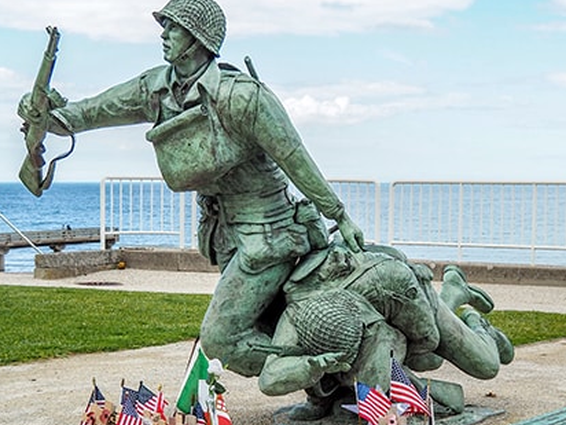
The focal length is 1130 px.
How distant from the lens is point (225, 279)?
21.1ft

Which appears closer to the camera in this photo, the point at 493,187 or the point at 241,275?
the point at 241,275

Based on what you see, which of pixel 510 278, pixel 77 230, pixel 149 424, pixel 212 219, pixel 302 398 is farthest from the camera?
pixel 77 230

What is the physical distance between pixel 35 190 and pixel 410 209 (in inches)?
481

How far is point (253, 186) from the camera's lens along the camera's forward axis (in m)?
6.40

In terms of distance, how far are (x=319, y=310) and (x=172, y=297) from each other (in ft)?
26.3

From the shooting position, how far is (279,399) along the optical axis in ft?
25.8

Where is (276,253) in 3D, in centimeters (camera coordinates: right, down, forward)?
(-3, 23, 633)

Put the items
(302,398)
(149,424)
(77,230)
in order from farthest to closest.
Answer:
1. (77,230)
2. (302,398)
3. (149,424)

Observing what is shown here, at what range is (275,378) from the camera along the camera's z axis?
596cm

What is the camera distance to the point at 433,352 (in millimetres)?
6862

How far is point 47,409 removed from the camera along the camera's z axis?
7342 millimetres

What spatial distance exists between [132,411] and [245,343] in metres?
1.01

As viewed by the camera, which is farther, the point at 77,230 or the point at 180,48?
the point at 77,230

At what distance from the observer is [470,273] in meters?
16.5

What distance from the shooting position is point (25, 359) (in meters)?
9.41

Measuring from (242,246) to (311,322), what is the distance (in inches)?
24.4

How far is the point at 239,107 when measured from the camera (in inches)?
235

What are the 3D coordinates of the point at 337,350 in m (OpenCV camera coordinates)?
(0.29, 0.74, 6.08)

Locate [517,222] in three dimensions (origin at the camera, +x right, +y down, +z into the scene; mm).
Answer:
(3591, 147, 17340)

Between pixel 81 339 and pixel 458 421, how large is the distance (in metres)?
4.73

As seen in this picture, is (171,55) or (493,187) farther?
(493,187)

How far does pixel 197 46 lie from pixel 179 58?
0.12 metres
